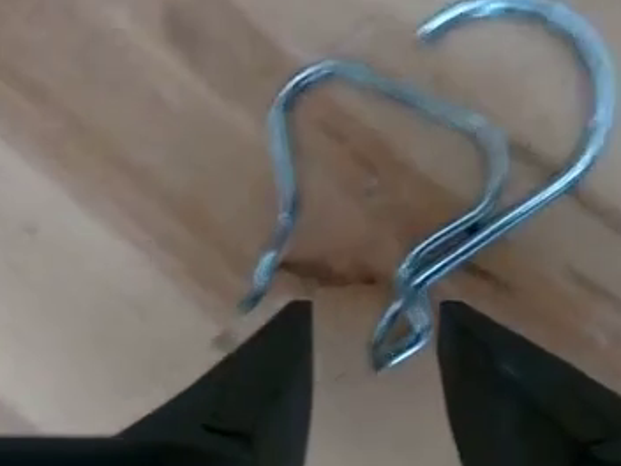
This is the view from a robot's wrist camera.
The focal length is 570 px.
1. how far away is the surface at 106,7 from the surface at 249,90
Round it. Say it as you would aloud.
Three centimetres
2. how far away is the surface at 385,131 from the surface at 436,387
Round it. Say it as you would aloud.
Five centimetres
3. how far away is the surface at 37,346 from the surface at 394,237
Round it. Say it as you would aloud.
Eight centimetres
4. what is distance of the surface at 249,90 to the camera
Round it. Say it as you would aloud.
Eleven centimetres
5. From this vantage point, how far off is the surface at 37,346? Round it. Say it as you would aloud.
Thirteen centimetres
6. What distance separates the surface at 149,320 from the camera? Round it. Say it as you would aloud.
Thirteen centimetres
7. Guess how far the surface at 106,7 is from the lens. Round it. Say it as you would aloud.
Eleven centimetres
